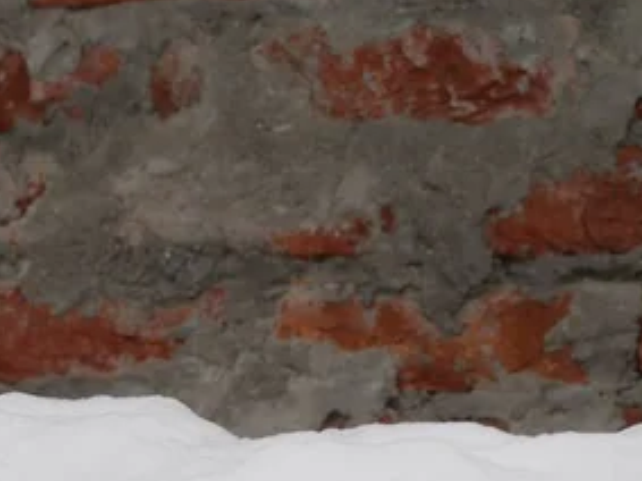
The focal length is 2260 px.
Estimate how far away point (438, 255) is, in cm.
175.1
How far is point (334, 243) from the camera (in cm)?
175.6
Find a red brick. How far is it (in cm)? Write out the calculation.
Location: (436, 352)
Endpoints: (275, 323), (570, 350)
Apparent size = √((570 − 275)² + (350 − 323)²) = 296 px
Real size ≈ 23.0 cm
Distance = focal length × real size / apparent size = 2260 × 23.0 / 296 = 175.6 cm
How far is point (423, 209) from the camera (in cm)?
174.6
